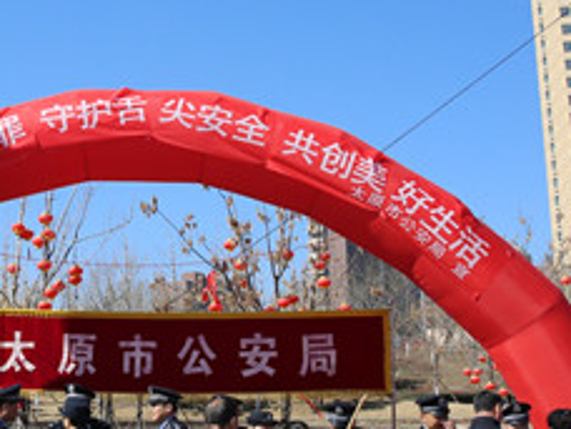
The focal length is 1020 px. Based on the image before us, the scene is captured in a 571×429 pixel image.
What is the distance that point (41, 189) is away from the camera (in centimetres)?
898

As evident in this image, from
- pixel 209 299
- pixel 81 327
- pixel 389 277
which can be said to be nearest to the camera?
pixel 81 327

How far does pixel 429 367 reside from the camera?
41624mm

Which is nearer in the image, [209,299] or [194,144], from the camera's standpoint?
[194,144]

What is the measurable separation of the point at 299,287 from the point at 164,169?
11.2m

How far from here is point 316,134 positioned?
8.91 meters

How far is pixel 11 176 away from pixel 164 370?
7.02 ft

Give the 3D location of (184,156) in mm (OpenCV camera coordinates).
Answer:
(-881, -497, 8815)

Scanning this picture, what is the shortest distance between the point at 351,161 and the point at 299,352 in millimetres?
1679

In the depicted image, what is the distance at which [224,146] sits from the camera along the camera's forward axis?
8.77 meters

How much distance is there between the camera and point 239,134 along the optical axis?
28.8 ft

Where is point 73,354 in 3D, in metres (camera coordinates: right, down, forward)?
(-1.81, 1.21, 8.62)

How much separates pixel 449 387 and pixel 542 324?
28.3 meters

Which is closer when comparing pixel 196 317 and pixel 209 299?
pixel 196 317

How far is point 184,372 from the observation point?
8.79 metres

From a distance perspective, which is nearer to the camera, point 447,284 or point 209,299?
point 447,284

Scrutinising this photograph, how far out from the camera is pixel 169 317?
880cm

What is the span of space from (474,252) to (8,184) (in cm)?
400

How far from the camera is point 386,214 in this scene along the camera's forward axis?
8.79 m

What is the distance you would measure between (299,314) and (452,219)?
4.92 feet

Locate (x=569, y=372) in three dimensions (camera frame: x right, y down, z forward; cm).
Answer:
(226, 127, 867)

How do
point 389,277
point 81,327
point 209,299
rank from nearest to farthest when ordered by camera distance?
point 81,327 → point 209,299 → point 389,277

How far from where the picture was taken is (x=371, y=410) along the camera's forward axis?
2972cm
